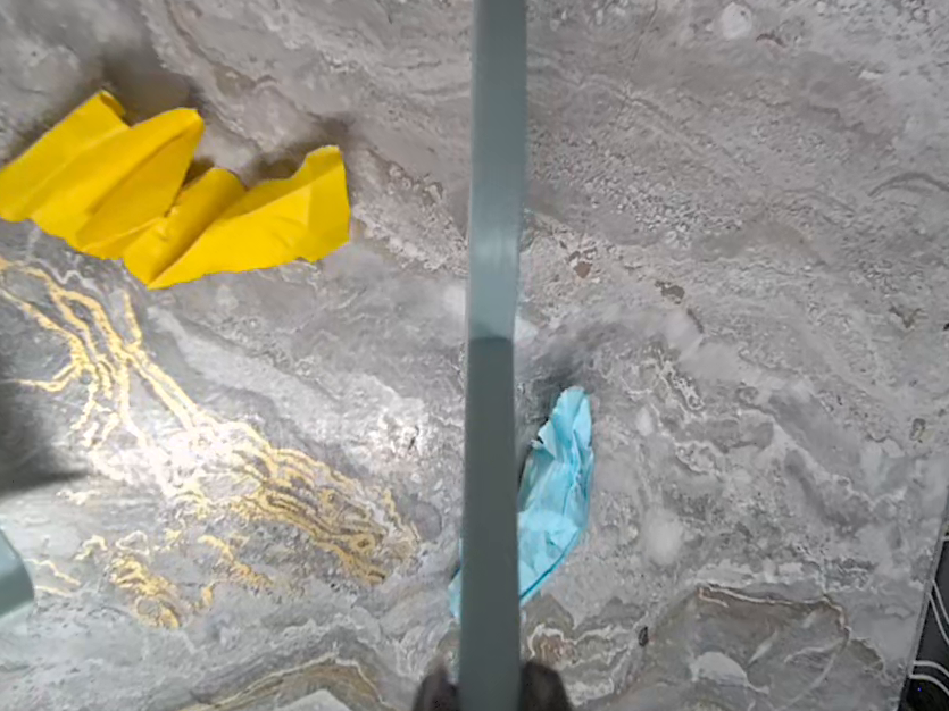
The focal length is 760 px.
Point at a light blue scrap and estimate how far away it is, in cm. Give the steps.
Location: (558, 474)
Endpoints: (542, 587), (568, 388)
Size in pixels = √((568 − 542)² + (587 − 388)²) = 201 px
True size ≈ 6.6 cm
Depth = focal length × true size / size in pixels = 760 × 6.6 / 201 = 25.0 cm
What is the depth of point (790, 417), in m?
0.28
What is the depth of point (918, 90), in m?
0.26
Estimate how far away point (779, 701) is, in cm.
32.7
